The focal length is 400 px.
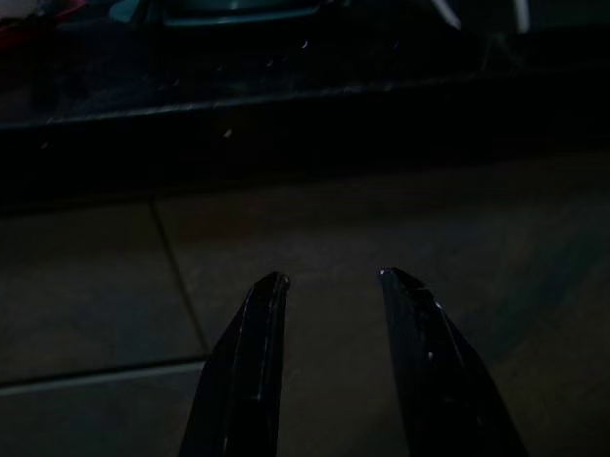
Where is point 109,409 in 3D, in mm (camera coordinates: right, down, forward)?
(-194, 180, 394)

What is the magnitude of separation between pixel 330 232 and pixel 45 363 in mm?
273

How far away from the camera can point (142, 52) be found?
0.293 meters

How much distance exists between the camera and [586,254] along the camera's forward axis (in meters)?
0.332

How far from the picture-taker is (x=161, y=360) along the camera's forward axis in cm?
35.7

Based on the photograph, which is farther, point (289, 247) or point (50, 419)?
point (50, 419)

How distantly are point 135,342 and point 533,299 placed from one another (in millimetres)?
356

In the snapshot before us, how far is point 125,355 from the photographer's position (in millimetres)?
348

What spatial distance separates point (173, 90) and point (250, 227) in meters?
0.100

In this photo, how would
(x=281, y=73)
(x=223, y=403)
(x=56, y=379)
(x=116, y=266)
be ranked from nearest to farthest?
(x=223, y=403)
(x=281, y=73)
(x=116, y=266)
(x=56, y=379)

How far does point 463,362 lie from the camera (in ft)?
0.242

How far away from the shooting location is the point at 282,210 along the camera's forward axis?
0.268m

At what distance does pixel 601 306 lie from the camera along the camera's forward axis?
0.381 m

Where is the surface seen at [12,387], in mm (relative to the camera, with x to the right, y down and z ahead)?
(-261, 142, 356)

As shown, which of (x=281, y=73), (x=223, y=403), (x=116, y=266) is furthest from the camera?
(x=116, y=266)

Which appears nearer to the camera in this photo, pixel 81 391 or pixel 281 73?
pixel 281 73

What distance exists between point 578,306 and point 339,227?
267mm

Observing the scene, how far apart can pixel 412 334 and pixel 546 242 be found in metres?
0.289

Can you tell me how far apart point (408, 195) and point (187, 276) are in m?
0.171

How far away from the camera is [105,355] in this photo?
34.4 centimetres

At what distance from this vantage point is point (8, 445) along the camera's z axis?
0.412 m

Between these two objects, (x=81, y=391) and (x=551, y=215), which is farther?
(x=81, y=391)

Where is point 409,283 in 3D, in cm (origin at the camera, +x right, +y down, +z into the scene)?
(2.5, 1.3, 9.6)
